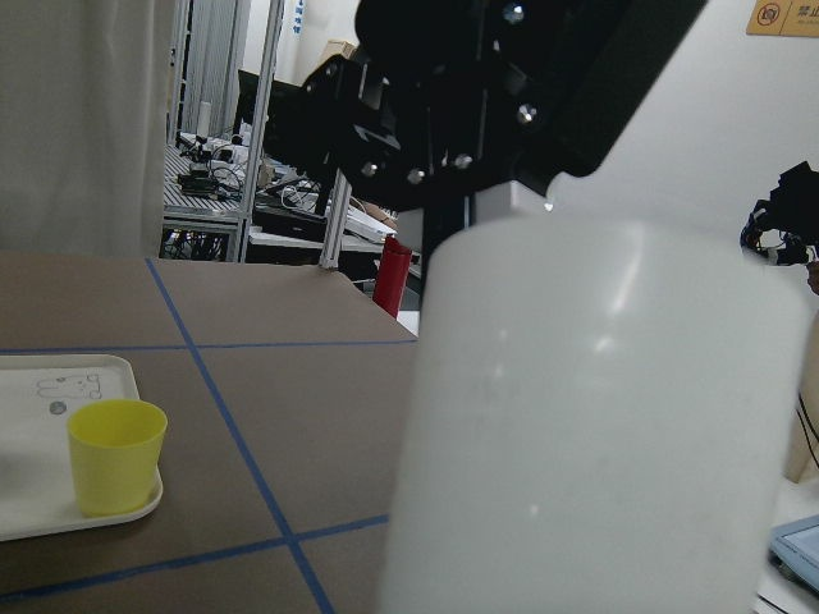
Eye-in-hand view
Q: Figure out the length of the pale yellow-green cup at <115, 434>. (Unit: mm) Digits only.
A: 97
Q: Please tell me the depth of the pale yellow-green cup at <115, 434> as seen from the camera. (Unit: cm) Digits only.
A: 53.1
